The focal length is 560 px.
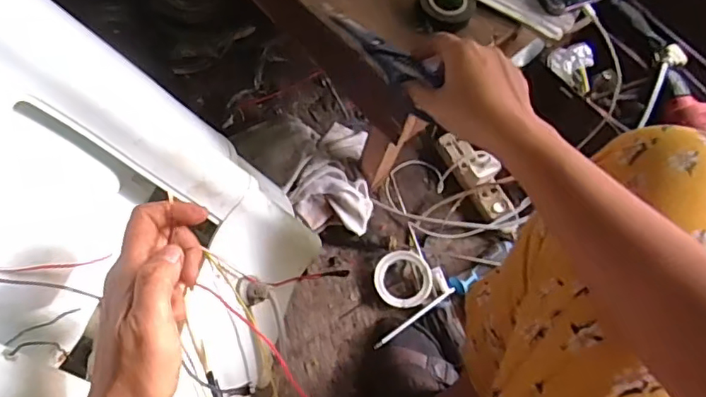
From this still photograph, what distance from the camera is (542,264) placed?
19.13 inches

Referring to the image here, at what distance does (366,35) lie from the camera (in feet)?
1.84

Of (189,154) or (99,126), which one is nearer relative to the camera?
(99,126)

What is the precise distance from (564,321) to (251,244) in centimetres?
25.6

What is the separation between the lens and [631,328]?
0.39 meters

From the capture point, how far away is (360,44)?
0.56 m

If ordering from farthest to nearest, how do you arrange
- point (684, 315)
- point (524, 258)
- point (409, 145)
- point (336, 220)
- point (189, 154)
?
point (409, 145), point (336, 220), point (524, 258), point (189, 154), point (684, 315)

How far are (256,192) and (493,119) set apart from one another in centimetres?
20.2

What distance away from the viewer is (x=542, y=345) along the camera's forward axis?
462 mm

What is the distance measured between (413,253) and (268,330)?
38.4 centimetres

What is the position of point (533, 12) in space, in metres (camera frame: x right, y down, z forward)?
(0.196, -0.206, 0.636)

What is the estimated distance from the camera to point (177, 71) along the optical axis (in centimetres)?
91.9

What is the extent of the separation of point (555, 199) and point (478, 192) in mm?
469

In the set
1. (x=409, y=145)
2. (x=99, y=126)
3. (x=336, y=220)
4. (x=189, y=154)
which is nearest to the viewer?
(x=99, y=126)

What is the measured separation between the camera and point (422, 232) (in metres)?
0.87

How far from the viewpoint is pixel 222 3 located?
3.221ft

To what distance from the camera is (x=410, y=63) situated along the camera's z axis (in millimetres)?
543

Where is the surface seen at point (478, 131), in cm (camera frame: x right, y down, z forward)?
(9.5, -5.2, 44.2)

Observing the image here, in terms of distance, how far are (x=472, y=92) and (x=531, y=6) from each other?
251mm

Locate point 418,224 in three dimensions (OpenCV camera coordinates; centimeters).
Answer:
(9.5, 3.8, 86.4)

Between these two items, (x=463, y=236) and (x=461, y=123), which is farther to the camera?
(x=463, y=236)

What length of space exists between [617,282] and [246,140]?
0.58 m

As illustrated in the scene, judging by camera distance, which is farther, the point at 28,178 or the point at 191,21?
the point at 191,21
